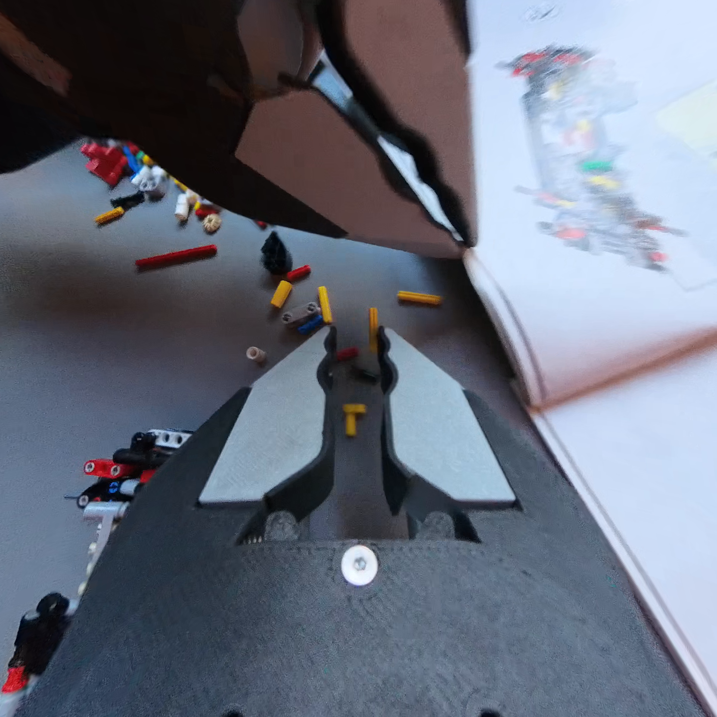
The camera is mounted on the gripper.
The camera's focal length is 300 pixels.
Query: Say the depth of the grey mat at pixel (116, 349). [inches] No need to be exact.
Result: 8 inches.
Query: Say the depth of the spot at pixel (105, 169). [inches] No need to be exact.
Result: 9 inches.
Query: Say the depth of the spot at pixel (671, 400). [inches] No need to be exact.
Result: 5 inches.
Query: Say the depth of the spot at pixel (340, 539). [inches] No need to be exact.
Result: 6 inches.
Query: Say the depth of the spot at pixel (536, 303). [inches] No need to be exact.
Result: 5 inches.
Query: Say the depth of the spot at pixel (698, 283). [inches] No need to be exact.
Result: 5 inches.
